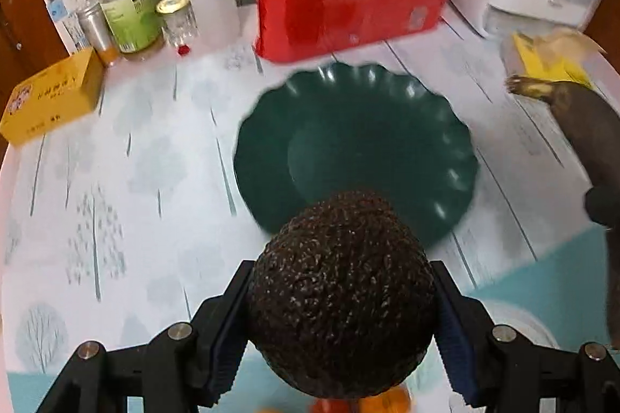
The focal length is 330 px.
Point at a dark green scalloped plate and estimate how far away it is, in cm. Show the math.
Pixel: (340, 127)
Edge pixels: (237, 141), (477, 162)
Span in the image = sqrt((477 - 237)**2 + (162 - 141)**2) = 241 px
Real span ~ 24.0 cm
Depth = focal length * real span / span in the image = 330 * 24.0 / 241 = 32.9 cm
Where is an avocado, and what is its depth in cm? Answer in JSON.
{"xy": [340, 296], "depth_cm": 8.1}
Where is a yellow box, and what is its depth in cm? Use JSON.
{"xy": [63, 92], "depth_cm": 31.4}
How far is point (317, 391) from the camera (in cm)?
8.5
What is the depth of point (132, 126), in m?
0.346
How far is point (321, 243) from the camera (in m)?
0.088
